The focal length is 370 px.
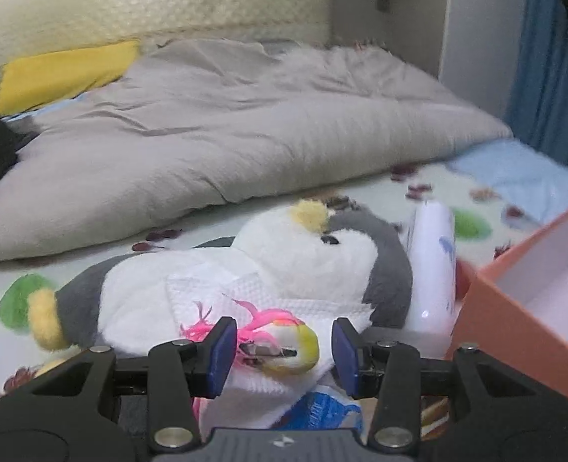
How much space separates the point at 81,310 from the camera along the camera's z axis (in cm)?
24.2

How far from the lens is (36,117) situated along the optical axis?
0.867m

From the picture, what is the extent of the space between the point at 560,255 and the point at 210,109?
61.7 centimetres

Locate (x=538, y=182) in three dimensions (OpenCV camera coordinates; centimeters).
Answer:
(51.5, -10.2, 62.5)

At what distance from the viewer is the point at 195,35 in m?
1.513

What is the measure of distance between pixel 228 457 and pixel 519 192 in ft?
2.279

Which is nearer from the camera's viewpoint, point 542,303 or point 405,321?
point 405,321

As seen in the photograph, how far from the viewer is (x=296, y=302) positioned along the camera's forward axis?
251mm

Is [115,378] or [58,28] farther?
[58,28]

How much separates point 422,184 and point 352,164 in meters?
0.130

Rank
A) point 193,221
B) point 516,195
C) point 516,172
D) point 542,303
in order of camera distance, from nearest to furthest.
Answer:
point 542,303
point 193,221
point 516,195
point 516,172

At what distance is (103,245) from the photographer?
0.432 m

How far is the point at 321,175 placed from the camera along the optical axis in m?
0.535

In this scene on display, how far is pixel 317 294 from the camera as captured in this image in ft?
0.841

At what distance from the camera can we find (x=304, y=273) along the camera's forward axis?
0.262 m

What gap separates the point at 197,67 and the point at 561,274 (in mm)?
905

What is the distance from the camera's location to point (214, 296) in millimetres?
231

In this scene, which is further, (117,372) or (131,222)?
(131,222)

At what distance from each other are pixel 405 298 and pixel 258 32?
1.676m

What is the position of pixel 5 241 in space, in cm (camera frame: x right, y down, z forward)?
(-35.4, 1.1, 37.9)

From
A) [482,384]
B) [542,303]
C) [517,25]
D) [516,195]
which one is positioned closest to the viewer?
[482,384]

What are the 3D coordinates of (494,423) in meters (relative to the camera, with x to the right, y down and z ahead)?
(0.041, 0.037, 0.057)

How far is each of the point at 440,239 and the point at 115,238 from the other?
0.378 metres
